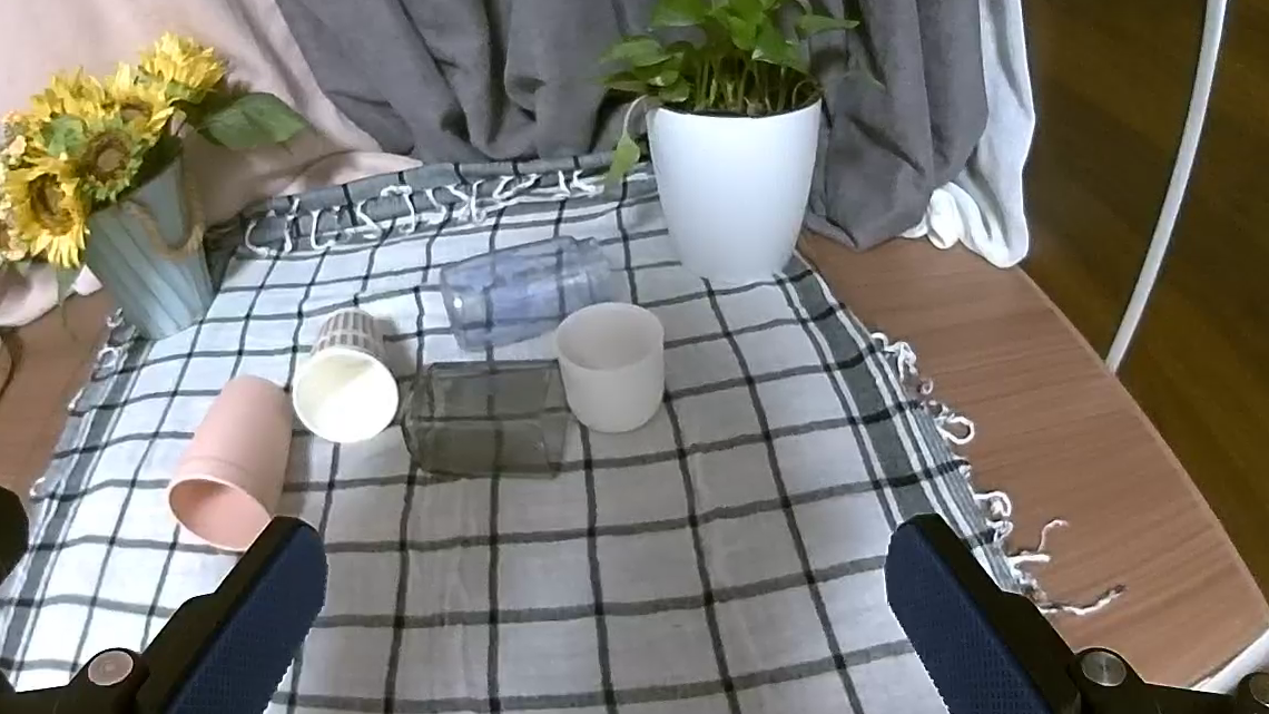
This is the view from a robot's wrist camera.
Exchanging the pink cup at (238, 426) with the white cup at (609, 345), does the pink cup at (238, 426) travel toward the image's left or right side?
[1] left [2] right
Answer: 2
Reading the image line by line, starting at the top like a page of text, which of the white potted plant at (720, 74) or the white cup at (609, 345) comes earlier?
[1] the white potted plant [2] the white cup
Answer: 1
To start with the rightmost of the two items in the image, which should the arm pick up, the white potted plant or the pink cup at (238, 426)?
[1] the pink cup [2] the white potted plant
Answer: 2
